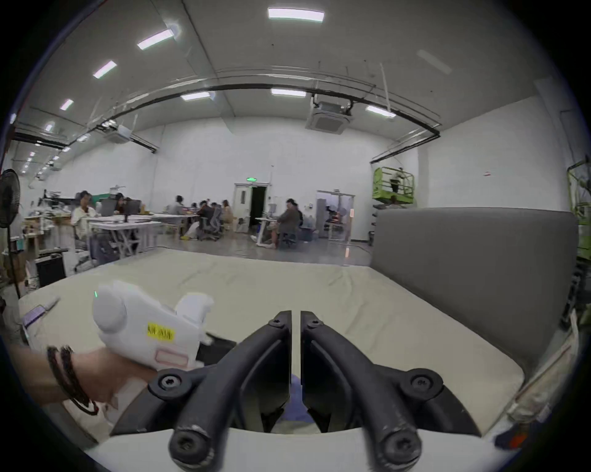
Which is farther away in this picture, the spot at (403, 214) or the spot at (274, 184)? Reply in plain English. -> Of the spot at (403, 214) and the spot at (274, 184), the one with the larger depth is the spot at (274, 184).
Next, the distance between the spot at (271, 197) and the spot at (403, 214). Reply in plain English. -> distance from the spot at (271, 197) to the spot at (403, 214) is roughly 6.45 meters
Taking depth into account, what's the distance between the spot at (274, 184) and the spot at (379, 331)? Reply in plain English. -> As the crow flies, the spot at (274, 184) to the spot at (379, 331) is 7.05 meters.
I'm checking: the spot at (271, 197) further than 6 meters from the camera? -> Yep.
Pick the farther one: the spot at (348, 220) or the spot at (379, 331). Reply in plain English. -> Measured from the camera, the farther of the spot at (348, 220) and the spot at (379, 331) is the spot at (348, 220).
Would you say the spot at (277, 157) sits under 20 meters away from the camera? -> Yep.
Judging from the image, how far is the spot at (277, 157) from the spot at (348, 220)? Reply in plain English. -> From the spot at (277, 157) to the spot at (348, 220) it is 4.09 meters.
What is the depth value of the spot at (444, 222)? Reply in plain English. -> The spot at (444, 222) is at a depth of 0.67 meters.
